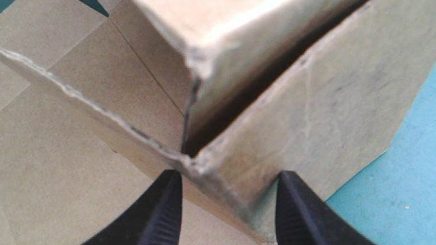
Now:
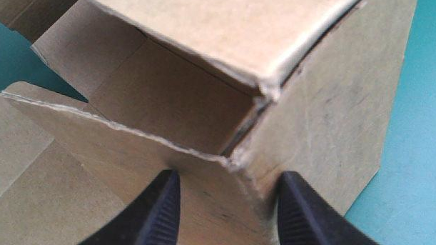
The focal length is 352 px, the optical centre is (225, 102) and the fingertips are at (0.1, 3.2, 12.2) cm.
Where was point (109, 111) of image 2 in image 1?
[128, 29]
